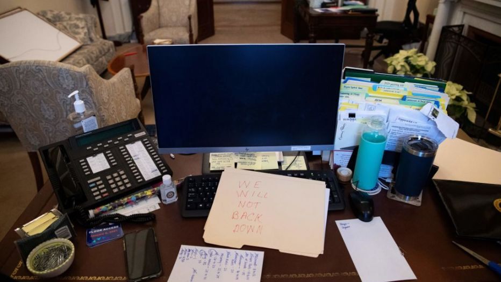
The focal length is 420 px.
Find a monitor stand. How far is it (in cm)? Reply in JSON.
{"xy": [208, 167], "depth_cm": 124.4}
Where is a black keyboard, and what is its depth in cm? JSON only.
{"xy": [208, 188], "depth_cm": 112.9}
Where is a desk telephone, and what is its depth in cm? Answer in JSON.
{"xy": [102, 165], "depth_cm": 112.6}
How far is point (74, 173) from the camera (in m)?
1.103
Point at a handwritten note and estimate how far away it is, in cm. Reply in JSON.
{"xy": [267, 213], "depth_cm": 105.2}
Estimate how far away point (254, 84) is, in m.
1.104
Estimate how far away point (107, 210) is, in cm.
107.7
